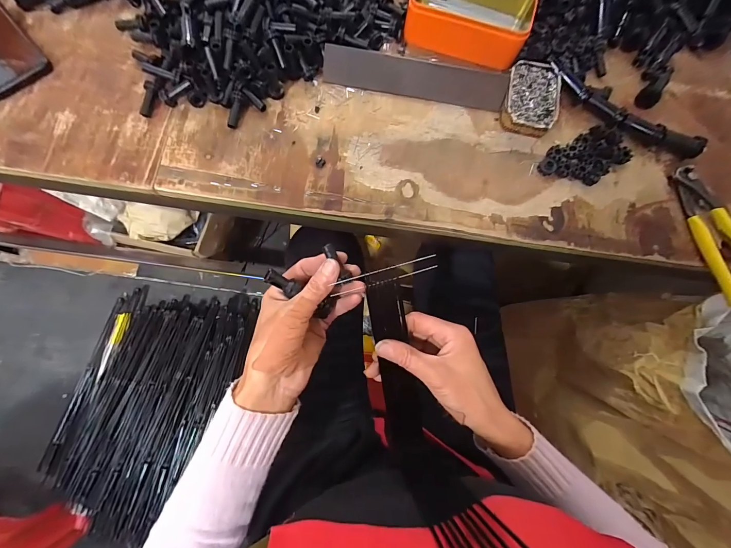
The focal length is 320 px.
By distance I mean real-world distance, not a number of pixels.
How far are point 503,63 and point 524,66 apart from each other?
0.026 m

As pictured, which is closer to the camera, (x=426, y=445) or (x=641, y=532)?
(x=641, y=532)

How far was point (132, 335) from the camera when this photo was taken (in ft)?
3.120

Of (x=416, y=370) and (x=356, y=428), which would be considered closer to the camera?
(x=416, y=370)

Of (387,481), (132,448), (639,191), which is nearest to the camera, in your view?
(387,481)

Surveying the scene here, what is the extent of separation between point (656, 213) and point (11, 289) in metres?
1.548

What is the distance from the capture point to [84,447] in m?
0.862

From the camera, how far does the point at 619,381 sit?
17.29 inches

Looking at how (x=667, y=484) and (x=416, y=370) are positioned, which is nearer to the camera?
(x=416, y=370)

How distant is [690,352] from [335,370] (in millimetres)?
437

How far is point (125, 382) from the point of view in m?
0.901

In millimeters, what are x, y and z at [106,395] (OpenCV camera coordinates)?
(-720, 338, 898)

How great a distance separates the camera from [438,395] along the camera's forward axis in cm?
28.4

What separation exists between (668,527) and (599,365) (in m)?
0.195

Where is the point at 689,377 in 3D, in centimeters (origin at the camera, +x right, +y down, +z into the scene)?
(37.2, 11.9, 36.9)

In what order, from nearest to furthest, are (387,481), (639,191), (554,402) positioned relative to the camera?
1. (387,481)
2. (639,191)
3. (554,402)

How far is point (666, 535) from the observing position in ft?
1.316

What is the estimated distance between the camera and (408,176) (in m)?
0.372

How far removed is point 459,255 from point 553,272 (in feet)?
2.110

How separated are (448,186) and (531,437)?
266mm

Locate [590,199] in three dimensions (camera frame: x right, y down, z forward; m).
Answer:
(0.263, -0.087, 0.376)

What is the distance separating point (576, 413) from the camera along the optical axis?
51.2 cm

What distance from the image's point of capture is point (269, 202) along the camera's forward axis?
1.168ft
